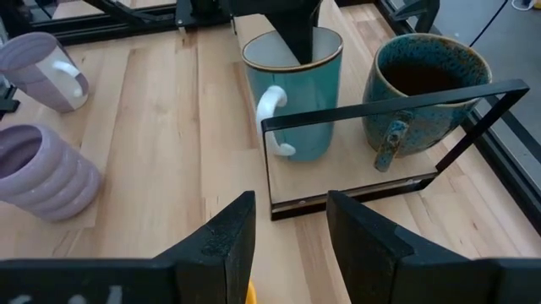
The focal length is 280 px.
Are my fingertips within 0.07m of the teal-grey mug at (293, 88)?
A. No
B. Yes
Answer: A. No
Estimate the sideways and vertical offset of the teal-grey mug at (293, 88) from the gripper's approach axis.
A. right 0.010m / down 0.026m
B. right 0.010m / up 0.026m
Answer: B. right 0.010m / up 0.026m
